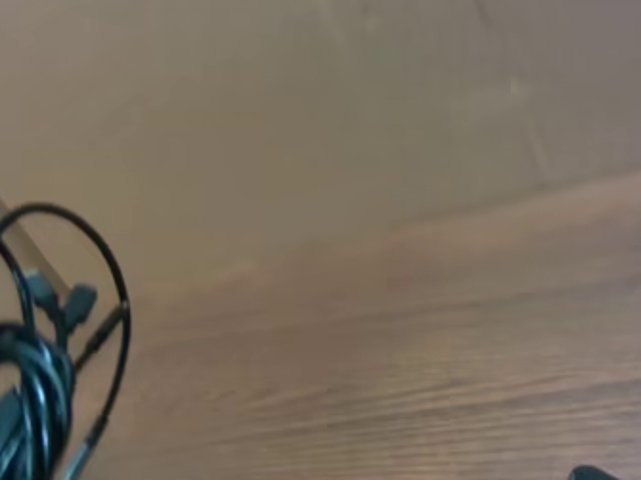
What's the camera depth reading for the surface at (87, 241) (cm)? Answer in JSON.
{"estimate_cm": 97.9}
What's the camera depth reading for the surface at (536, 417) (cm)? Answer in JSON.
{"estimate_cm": 40.7}
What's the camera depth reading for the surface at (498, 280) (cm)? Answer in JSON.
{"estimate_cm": 54.8}
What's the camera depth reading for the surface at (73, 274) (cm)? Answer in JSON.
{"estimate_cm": 104.7}
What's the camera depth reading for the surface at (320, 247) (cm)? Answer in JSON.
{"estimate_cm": 77.1}
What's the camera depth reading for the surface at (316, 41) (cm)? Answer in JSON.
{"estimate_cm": 63.7}
